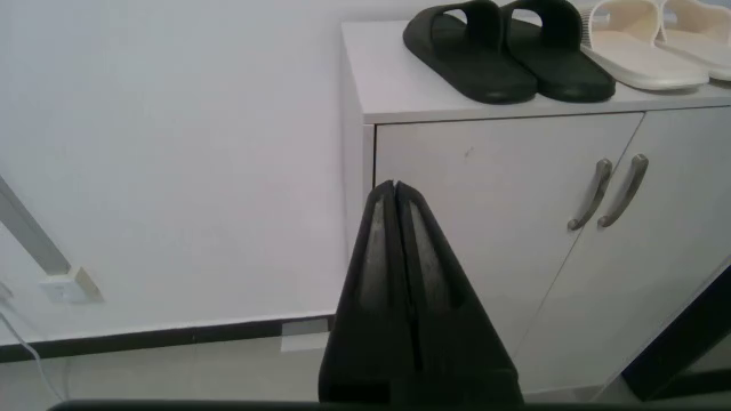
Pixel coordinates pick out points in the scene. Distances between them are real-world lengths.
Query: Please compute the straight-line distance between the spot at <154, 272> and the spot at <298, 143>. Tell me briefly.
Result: About 47.2 centimeters.
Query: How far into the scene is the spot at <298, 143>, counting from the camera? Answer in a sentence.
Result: I'd estimate 67.8 centimeters.
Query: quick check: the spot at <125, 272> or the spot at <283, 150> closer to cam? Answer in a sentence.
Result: I'd say the spot at <283, 150>.
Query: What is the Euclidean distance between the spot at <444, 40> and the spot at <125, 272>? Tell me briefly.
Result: 81.9 centimeters or so.
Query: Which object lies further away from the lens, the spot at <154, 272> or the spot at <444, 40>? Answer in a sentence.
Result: It's the spot at <154, 272>.
